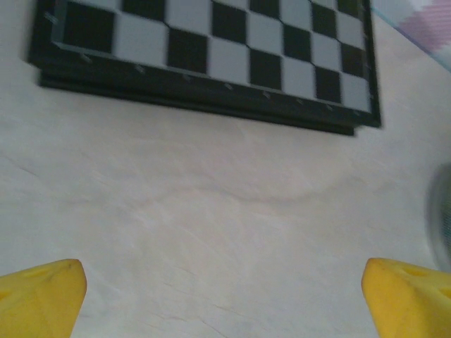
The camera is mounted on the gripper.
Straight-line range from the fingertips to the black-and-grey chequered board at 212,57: 210 mm.
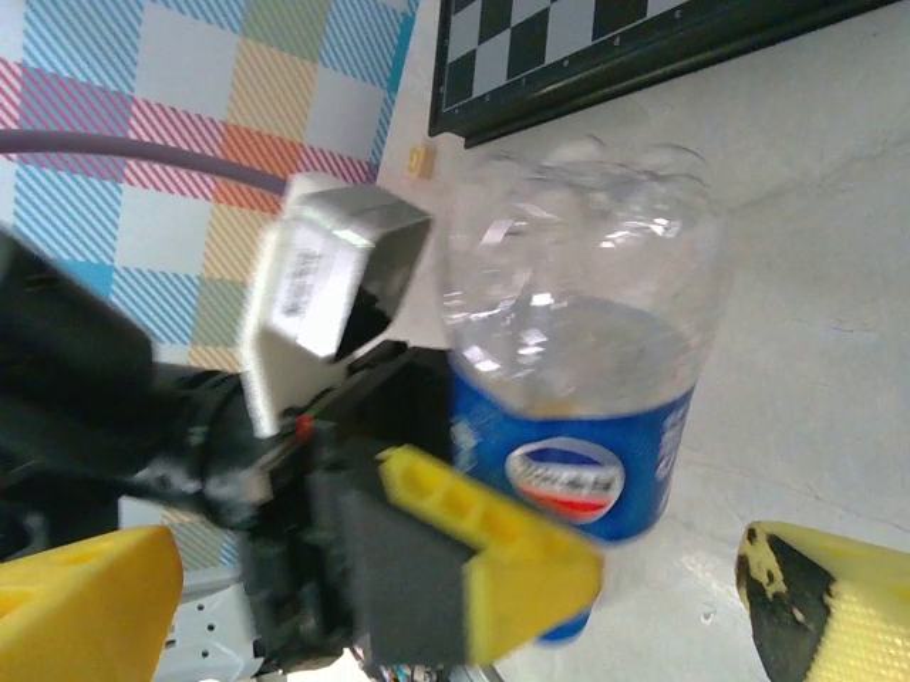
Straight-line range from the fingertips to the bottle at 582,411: 44 mm.
